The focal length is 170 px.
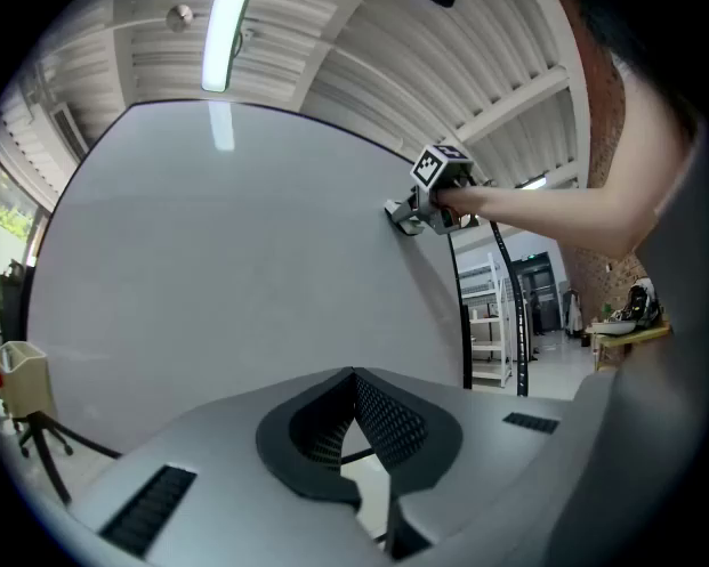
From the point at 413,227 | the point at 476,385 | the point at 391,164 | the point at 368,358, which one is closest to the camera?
the point at 368,358

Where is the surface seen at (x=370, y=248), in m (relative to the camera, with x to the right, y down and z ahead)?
(0.036, -0.081, 0.385)

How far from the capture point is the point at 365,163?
443 millimetres

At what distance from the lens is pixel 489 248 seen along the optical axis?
312.2 cm

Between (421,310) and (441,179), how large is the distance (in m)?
0.300

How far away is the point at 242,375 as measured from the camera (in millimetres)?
228

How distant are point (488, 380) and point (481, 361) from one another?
75.7 cm

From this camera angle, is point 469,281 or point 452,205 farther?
point 469,281

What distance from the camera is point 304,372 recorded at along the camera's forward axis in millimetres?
272

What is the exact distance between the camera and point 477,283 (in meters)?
2.899

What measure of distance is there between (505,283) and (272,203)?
4.025m

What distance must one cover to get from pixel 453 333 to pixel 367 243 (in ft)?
1.207

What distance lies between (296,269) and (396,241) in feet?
0.857

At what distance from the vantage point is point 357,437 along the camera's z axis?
0.925ft

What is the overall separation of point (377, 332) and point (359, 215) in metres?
0.271

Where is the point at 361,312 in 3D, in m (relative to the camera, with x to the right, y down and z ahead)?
(0.014, 0.058, 0.343)

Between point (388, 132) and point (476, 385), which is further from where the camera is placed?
point (476, 385)

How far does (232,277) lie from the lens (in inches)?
9.88

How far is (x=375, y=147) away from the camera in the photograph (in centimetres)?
48.1

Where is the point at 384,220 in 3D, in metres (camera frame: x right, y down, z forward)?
(0.076, -0.161, 0.423)

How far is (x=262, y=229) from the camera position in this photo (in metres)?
0.287

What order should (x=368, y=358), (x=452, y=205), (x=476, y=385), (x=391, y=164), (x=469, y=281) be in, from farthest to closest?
(x=469, y=281) → (x=476, y=385) → (x=391, y=164) → (x=368, y=358) → (x=452, y=205)

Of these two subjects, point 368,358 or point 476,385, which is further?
point 476,385
